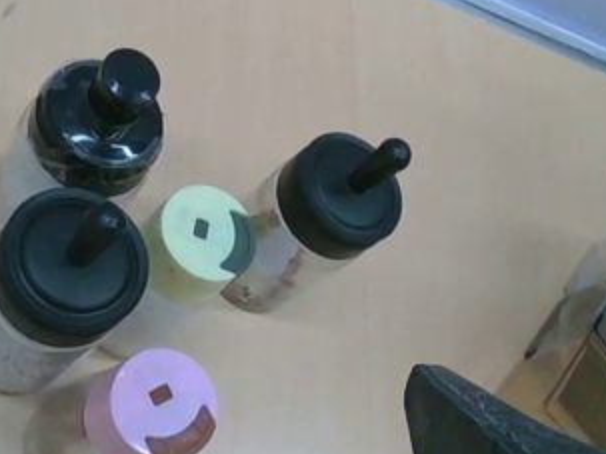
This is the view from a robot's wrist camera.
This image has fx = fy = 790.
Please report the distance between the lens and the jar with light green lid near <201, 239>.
About 0.342 metres.
